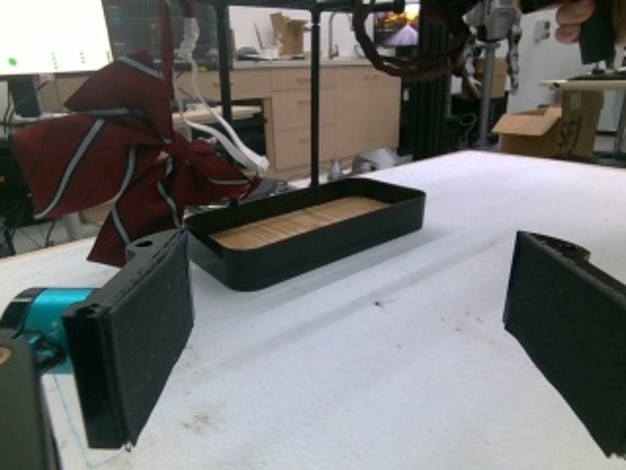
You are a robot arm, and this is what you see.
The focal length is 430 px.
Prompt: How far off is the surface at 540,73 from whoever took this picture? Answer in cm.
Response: 440.1 cm

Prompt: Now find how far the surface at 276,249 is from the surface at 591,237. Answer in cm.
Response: 26.6 cm

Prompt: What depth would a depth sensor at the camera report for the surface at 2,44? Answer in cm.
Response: 134.4 cm

